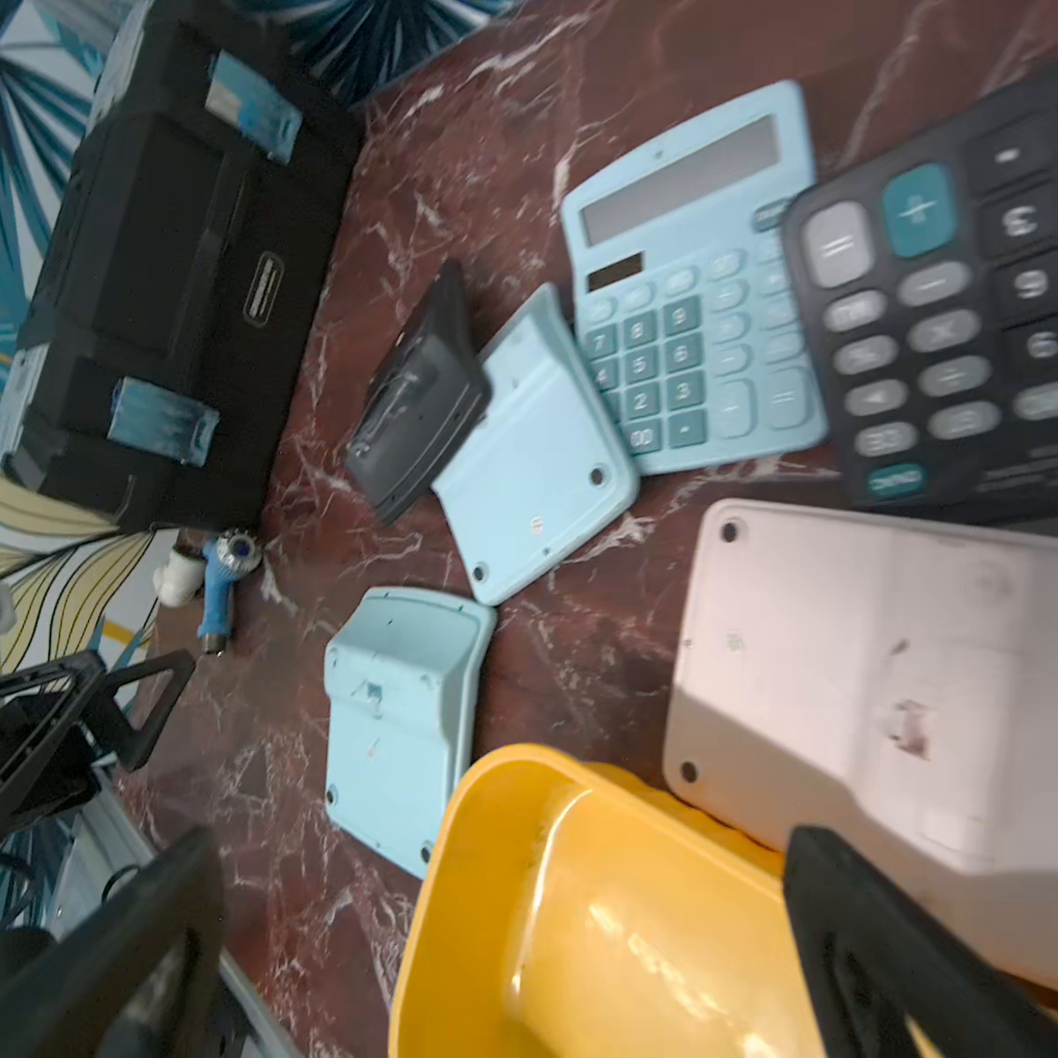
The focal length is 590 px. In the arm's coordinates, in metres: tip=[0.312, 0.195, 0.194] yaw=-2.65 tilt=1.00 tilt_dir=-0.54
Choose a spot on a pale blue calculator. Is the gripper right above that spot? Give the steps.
Pale blue calculator: at (694, 350)
Spot straight below the gripper: (784, 800)
Error right in the image ≈ -0.012 m
Error up in the image ≈ 0.179 m
Image right, in the arm's axes = (cos(yaw), sin(yaw)) = (cos(-2.65), sin(-2.65)) = (-0.882, -0.472)
Image up, in the arm's axes = (-sin(yaw), cos(yaw)) = (0.472, -0.882)
Move = error right · image right + error up · image up = -0.012 · (-0.882, -0.472) + 0.179 · (0.472, -0.882) = (0.095, -0.152) m
New position = tip + move = (0.312, 0.195) + (0.095, -0.152) = (0.407, 0.043) m
Distance to move = √(0.095² + (-0.152)²) = 0.179 m
Lined up (within 0.02 m)? 0.179 ≥ 0.02, so no
